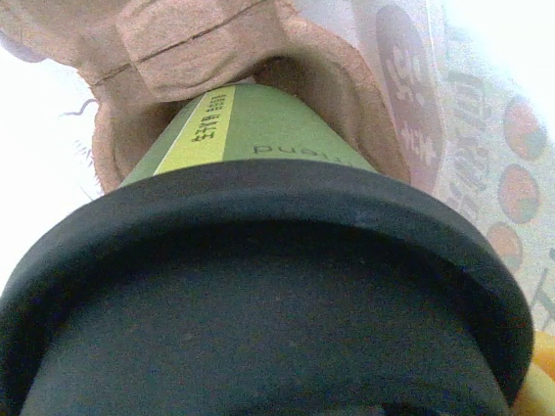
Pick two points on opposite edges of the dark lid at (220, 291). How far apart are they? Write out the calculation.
True size ≈ 8.3 cm
Edge pixels: (4, 291), (521, 291)
Size in pixels = 521 - 4 = 517 px
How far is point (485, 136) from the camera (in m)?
0.179
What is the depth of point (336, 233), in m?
0.061
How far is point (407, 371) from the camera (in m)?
0.047
